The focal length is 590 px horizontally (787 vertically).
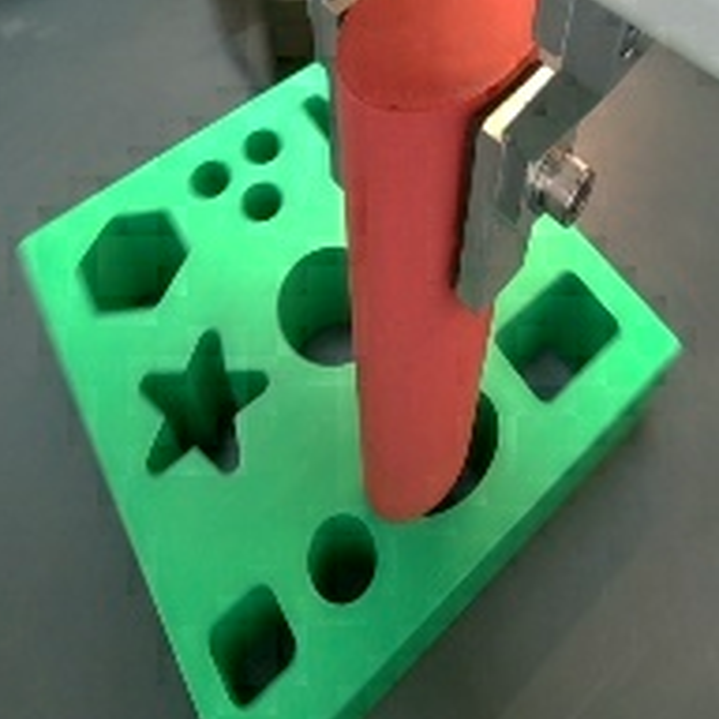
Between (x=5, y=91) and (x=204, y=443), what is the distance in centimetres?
28.1

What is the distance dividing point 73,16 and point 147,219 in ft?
0.785

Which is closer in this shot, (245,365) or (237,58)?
(245,365)

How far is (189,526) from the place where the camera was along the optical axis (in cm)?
23.8

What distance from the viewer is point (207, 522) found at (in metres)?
0.238

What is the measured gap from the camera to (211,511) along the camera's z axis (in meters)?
0.240

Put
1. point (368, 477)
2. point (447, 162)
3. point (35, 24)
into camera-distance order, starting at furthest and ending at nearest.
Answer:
point (35, 24)
point (368, 477)
point (447, 162)

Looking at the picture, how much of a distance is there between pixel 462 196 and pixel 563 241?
184 millimetres

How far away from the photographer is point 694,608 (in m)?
0.264

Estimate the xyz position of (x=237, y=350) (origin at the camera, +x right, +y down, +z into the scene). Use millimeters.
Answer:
(-55, -3, 271)

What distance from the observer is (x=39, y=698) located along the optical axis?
0.261m

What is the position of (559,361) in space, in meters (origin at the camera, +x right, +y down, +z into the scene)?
(0.109, 0.001, 0.314)

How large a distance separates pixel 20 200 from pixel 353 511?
0.287 m

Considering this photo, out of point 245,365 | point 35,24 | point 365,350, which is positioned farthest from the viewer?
point 35,24

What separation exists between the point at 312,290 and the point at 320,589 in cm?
11.7

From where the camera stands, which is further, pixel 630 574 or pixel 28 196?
pixel 28 196

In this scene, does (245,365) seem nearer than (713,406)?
Yes

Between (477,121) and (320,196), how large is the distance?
20.0 cm

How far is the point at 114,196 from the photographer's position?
31.3 cm

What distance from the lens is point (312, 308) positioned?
0.318 meters

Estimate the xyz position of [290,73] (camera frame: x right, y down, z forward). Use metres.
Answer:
(-0.046, -0.144, 0.388)

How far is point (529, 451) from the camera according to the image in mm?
245

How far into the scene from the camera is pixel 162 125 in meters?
0.406
